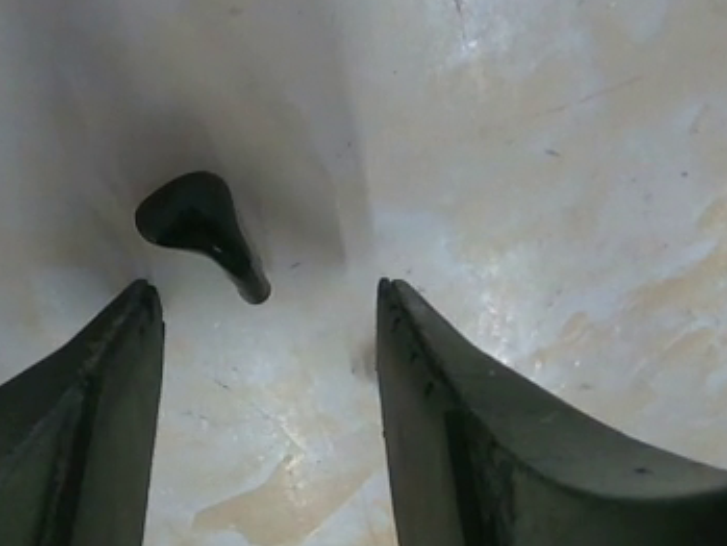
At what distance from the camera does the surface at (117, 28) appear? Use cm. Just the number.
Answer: 11.7
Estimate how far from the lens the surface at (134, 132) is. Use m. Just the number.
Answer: 0.128
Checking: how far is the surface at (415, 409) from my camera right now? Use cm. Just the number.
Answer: 11.2
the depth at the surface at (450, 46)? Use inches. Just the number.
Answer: 5.4
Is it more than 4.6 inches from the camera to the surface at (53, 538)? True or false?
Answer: False.
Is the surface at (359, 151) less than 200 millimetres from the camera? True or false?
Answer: True.
